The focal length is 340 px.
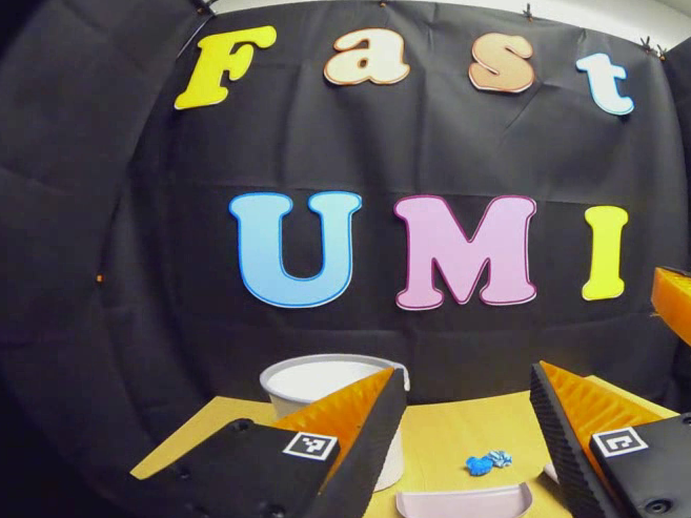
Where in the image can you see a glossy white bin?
[316,388]

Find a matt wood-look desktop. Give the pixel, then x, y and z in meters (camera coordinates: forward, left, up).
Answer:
[440,447], at (0.522, -0.138, -0.403)

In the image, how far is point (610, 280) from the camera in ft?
2.009

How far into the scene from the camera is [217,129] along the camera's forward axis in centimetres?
77.1

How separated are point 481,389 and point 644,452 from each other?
2.434 feet

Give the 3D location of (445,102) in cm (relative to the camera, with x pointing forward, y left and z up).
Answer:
(67.8, -21.1, 41.4)

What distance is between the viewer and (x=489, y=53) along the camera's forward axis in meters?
0.649

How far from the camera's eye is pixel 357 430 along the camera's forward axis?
9.4 centimetres

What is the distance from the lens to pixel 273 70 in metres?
0.744

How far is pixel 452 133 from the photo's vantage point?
67.5 centimetres

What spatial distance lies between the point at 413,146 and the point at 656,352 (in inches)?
35.00

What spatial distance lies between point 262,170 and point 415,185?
1.163 ft

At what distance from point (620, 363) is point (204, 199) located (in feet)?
3.730

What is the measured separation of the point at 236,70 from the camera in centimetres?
76.0

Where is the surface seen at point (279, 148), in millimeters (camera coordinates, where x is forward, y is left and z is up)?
(733, 167, 276)

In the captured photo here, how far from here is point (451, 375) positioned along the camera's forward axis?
693 millimetres
